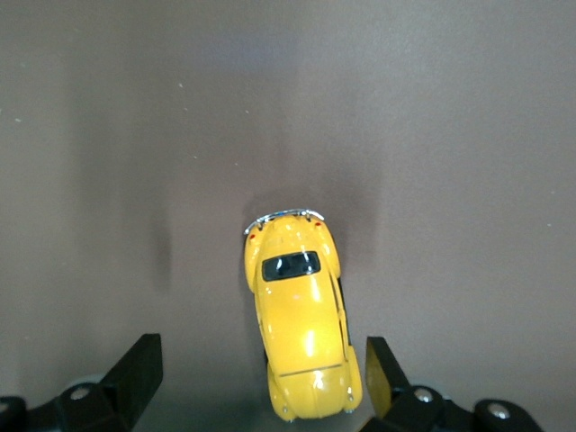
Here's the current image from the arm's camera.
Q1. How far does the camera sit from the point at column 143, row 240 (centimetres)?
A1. It's 17.8 centimeters away.

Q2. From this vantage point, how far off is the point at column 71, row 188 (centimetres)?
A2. Depth: 17.5 centimeters.

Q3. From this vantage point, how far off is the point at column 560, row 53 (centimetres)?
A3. Estimated at 16.8 centimeters.

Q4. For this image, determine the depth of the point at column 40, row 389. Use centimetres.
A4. Its depth is about 18.6 centimeters.

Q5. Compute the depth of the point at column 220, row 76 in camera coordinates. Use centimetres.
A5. That's 17.0 centimeters.

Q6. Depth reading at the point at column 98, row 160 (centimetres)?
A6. About 17.4 centimeters.

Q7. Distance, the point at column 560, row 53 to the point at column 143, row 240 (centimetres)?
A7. 22.6 centimeters

